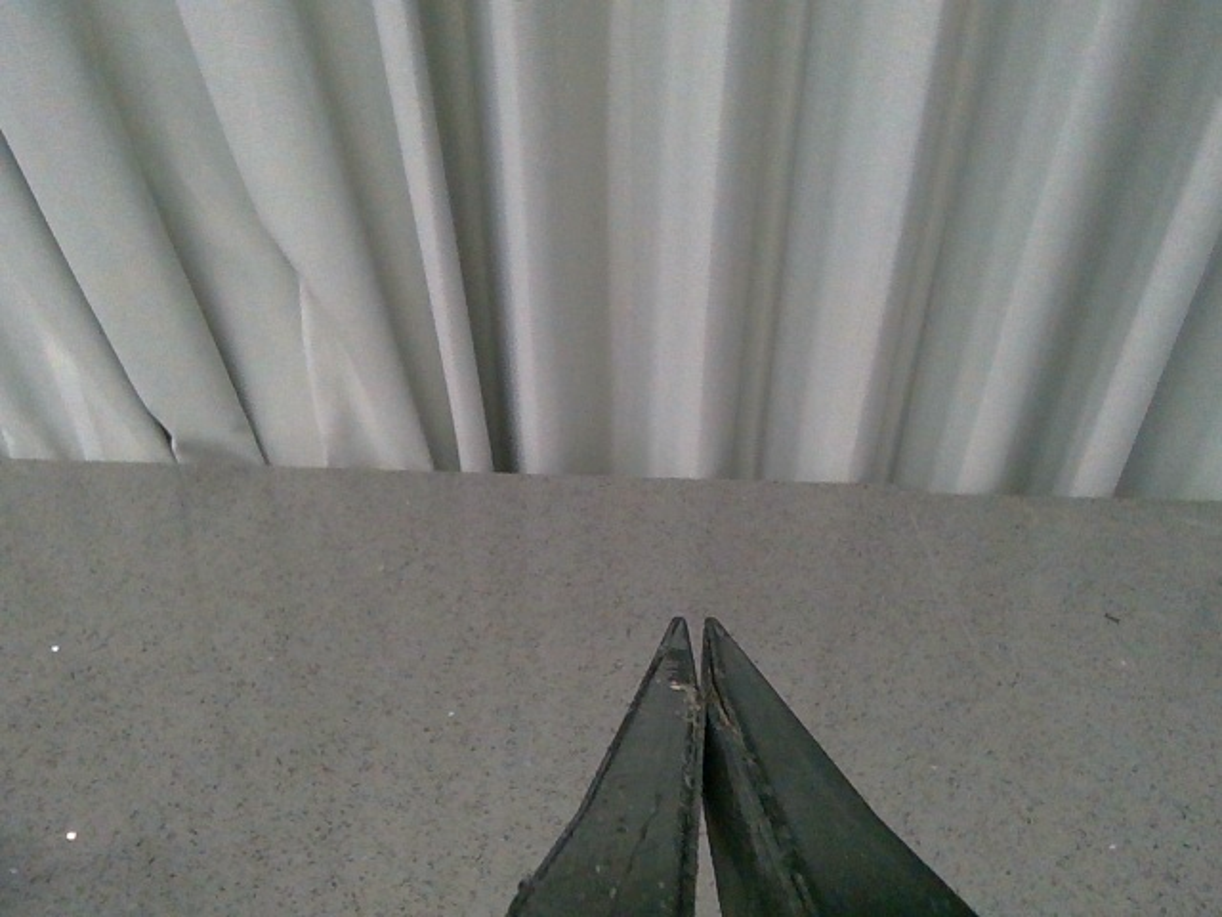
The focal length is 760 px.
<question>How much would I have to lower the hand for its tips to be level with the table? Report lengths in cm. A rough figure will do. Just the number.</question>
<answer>29</answer>
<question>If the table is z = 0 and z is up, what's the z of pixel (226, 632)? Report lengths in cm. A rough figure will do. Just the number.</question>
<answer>0</answer>
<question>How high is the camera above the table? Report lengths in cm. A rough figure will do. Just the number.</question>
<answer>36</answer>
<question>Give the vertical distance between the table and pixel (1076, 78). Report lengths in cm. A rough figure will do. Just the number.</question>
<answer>32</answer>
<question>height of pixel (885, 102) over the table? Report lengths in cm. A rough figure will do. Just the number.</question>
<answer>30</answer>
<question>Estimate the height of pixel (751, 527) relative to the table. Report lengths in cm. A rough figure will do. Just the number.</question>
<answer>0</answer>
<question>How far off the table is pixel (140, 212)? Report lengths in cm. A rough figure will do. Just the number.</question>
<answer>23</answer>
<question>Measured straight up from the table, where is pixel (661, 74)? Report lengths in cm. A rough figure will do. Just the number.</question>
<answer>32</answer>
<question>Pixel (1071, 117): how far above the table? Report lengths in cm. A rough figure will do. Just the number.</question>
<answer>30</answer>
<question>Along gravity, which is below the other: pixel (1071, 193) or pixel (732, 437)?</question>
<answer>pixel (732, 437)</answer>
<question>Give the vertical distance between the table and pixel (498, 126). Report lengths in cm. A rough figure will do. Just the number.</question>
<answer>29</answer>
